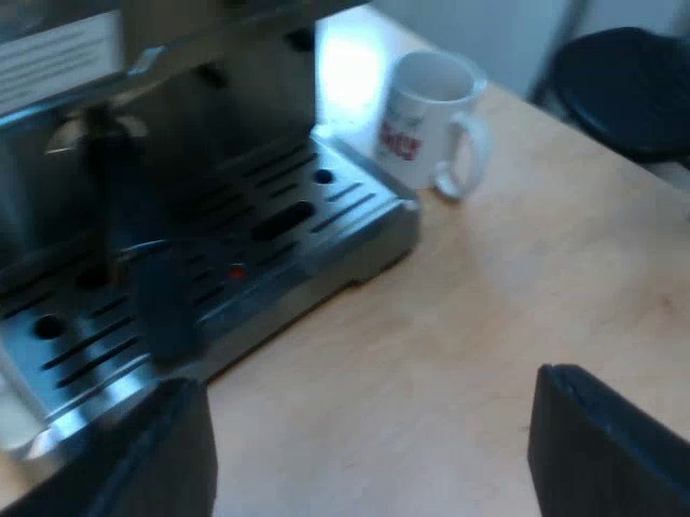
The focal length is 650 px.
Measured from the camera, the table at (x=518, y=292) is 52.8 cm away.
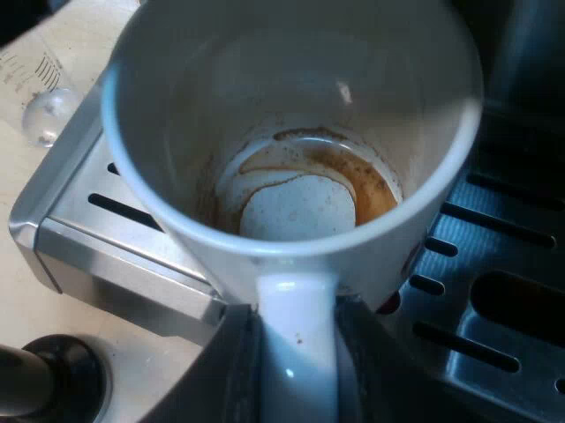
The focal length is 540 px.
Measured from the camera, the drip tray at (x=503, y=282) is 19.7 cm away.
